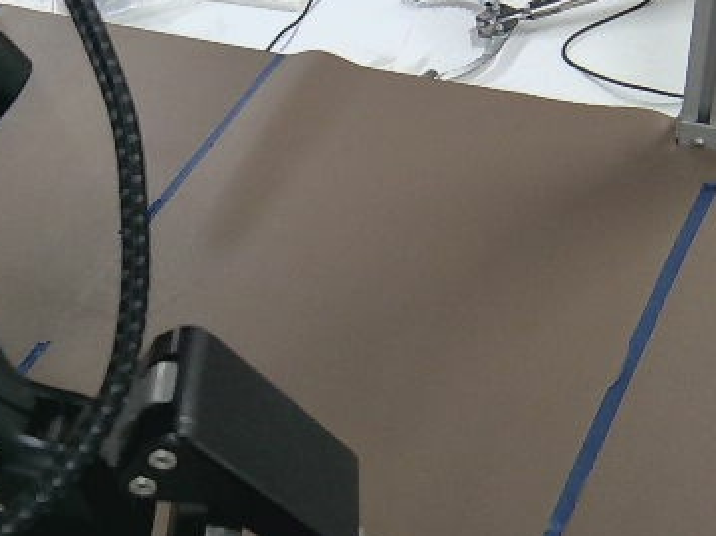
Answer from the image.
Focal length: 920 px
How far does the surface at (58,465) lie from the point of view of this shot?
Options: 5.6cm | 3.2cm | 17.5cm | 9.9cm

17.5cm

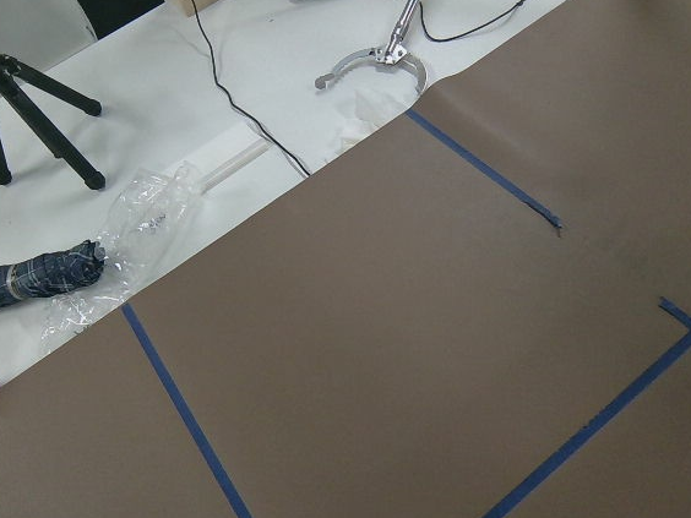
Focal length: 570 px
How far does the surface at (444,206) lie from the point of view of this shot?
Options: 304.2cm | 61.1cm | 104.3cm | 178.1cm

61.1cm

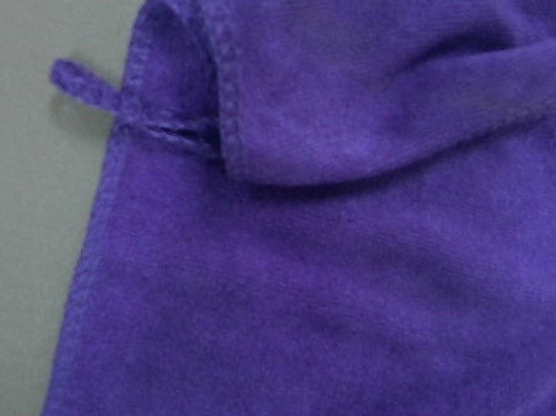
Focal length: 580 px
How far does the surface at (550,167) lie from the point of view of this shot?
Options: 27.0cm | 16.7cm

16.7cm

